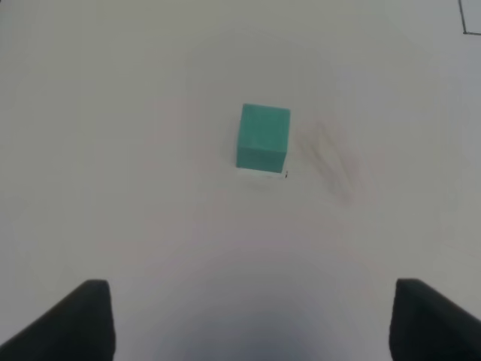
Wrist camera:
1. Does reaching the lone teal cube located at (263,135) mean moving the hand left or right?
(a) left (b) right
b
